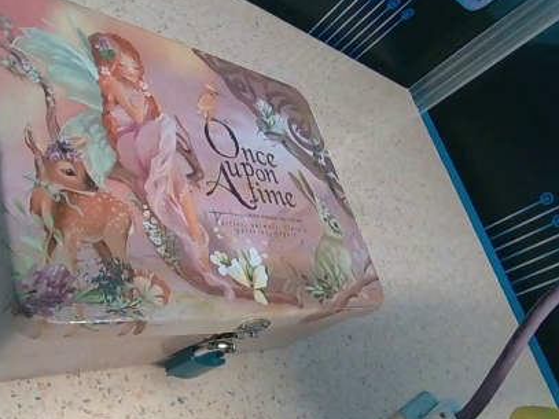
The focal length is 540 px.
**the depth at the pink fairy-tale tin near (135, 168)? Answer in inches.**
Its depth is about 9.8 inches.

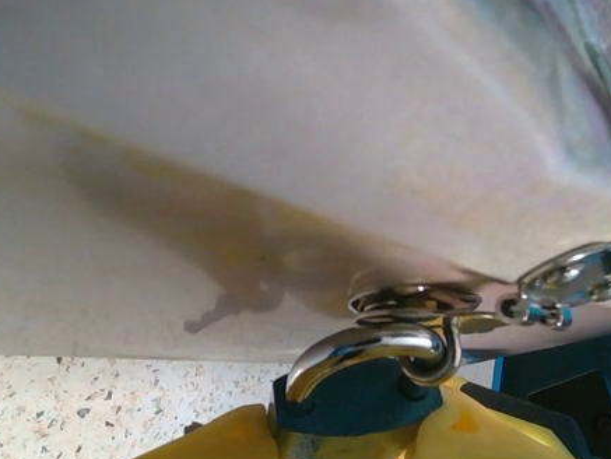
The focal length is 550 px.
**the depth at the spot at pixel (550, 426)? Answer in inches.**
Its depth is about 5.3 inches.

